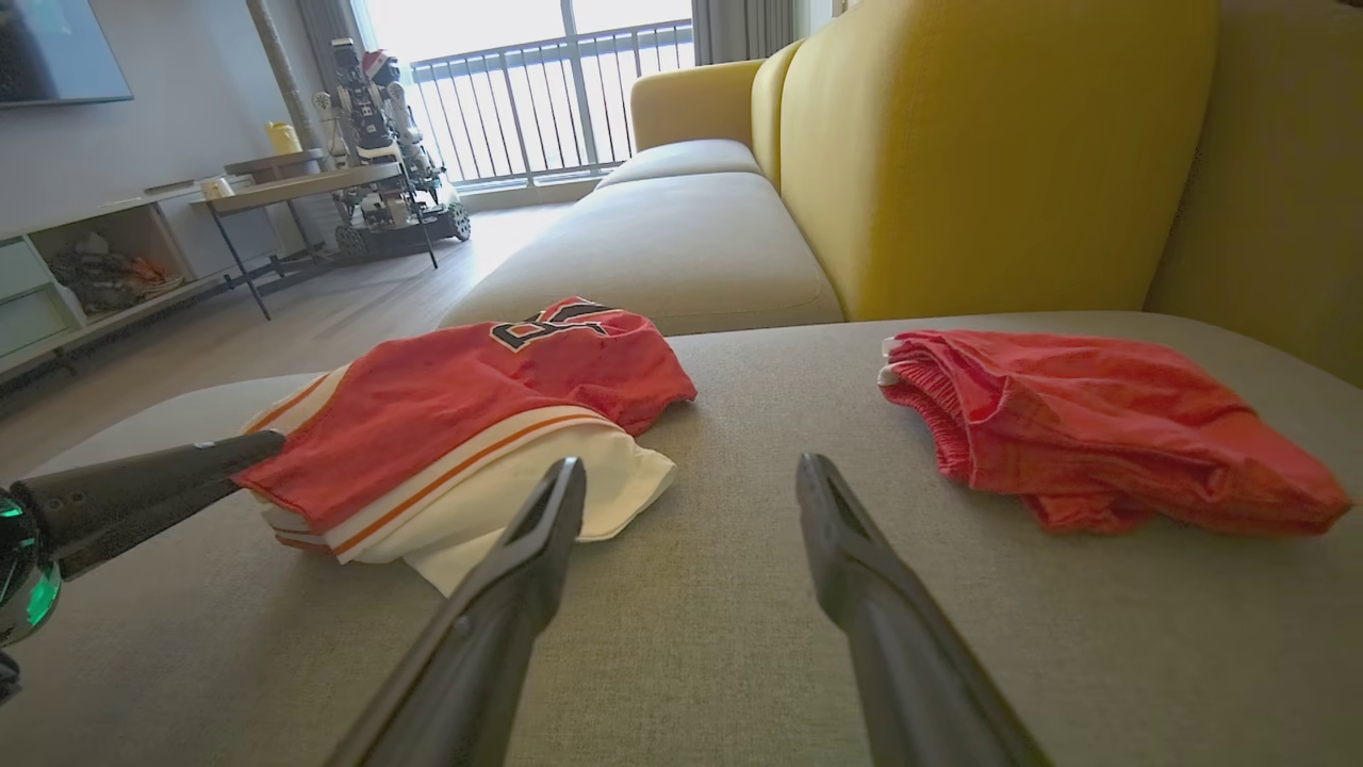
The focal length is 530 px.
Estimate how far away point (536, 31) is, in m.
3.416
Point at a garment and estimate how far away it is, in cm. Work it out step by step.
Pixel: (428, 429)
Opposite edges: (260, 496), (694, 392)
Span in the image = √((694 - 260)² + (496 - 392)²) = 446 px
Actual span ≈ 22.8 cm
Depth = focal length × actual span / span in the image = 530 × 22.8 / 446 = 27.1 cm
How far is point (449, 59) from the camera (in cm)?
351.9
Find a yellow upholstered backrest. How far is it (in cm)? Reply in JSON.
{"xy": [991, 118], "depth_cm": 49.7}
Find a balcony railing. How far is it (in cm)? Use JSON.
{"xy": [518, 104], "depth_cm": 364.9}
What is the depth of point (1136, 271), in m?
0.549
